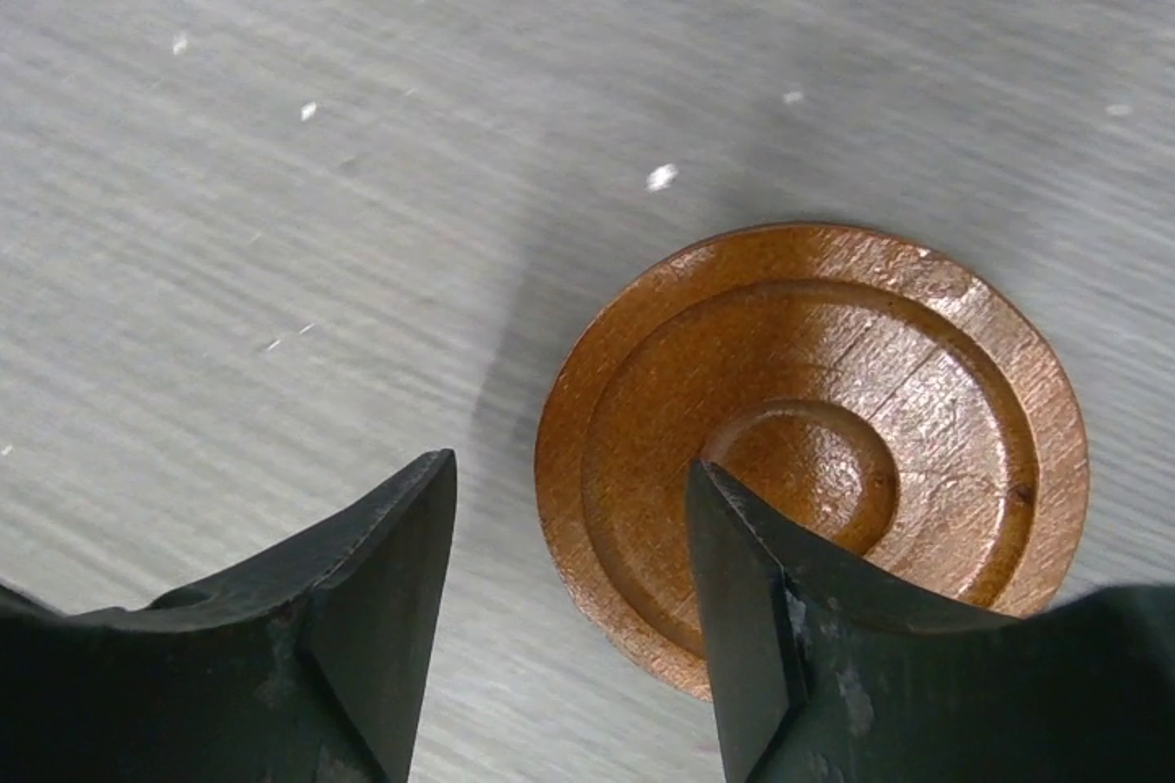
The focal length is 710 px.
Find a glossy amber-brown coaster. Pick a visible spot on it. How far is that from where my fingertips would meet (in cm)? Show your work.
Where the fingertips would meet: at (564, 474), depth ≈ 14.9 cm
Glossy amber-brown coaster: at (806, 354), depth ≈ 14.0 cm
Ahead = object depth - fingertip depth = 14.0 - 14.9 = -0.9 cm
Right of the fingertips ≈ 4.8 cm
Down from the fingertips ≈ -2.5 cm
Straight-line distance = sqrt(ahead^2 + right^2 + down^2) = sqrt((-0.9)^2 + 4.8^2 + (-2.5)^2) = 5.5 cm
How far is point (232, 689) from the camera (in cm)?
5.5
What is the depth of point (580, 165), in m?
0.147
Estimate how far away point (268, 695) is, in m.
0.061
